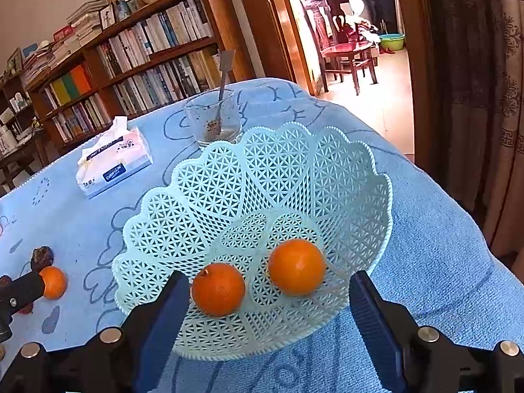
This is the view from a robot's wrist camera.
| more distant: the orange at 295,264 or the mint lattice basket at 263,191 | The mint lattice basket |
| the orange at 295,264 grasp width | 3.8 centimetres |
